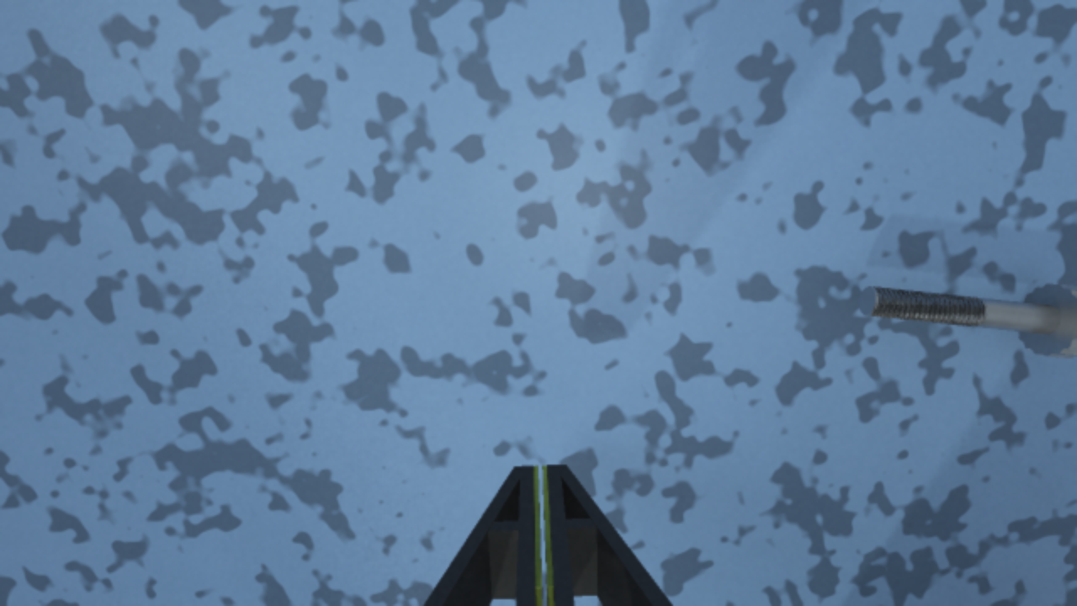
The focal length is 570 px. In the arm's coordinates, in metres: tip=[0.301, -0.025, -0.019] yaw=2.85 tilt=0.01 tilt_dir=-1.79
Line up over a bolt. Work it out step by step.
Bolt: at (1037, 318)
Where the gripper would land: (539, 442)
Gap right in the image ≈ 0.096 m
Gap up in the image ≈ 0.027 m
Image right, in the arm's axes = (cos(yaw), sin(yaw)) = (cos(2.85), sin(2.85)) = (-0.958, 0.287)
Image up, in the arm's axes = (-sin(yaw), cos(yaw)) = (-0.287, -0.958)
Move = gap right * image right + gap up * image up = 0.096 * (-0.958, 0.287) + 0.027 * (-0.287, -0.958) = (-0.100, 0.002) m
New position = tip + move = (0.301, -0.025) + (-0.100, 0.002) = (0.201, -0.023) m
Length of the move = sqrt((-0.100)^2 + 0.002^2) = 0.100 m
Lined up before moving (within 0.02 m)? 0.100 >= 0.02, so no
